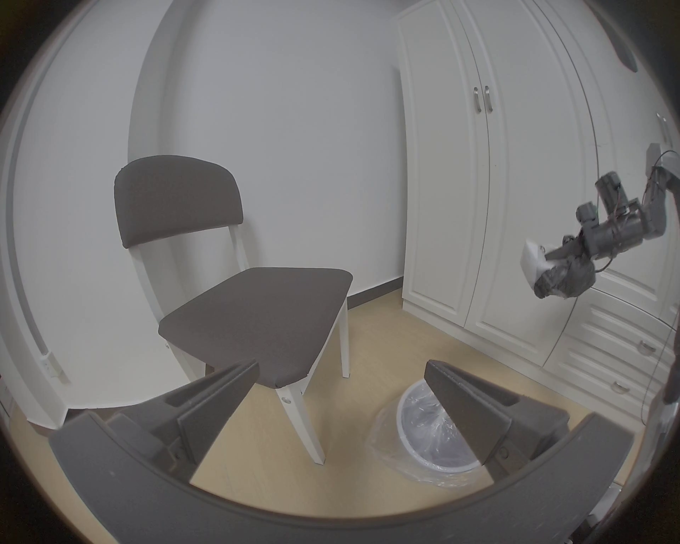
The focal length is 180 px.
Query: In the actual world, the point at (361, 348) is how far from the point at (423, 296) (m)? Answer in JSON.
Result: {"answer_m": 0.429}
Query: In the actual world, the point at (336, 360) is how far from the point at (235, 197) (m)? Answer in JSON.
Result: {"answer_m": 0.744}
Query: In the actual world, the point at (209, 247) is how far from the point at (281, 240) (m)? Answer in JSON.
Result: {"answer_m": 0.305}
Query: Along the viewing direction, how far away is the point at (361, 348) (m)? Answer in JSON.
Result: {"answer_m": 0.817}
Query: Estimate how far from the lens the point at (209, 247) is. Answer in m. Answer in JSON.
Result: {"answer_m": 0.625}
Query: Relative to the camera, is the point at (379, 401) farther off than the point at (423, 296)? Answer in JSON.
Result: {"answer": false}
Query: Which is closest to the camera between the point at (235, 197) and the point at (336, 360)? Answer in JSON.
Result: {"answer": "point at (235, 197)"}
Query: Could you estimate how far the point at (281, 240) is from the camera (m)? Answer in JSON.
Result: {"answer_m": 0.790}
